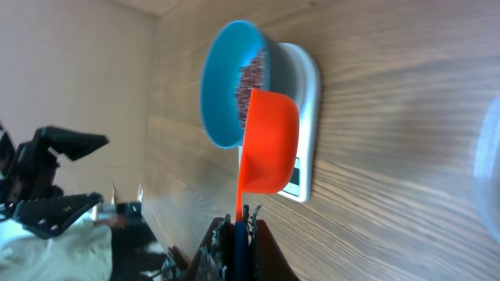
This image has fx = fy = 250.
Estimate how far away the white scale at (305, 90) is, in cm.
33.9
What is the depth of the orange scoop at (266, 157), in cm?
13.2
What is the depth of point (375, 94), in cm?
27.8
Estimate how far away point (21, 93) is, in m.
0.808
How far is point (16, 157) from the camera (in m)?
0.321
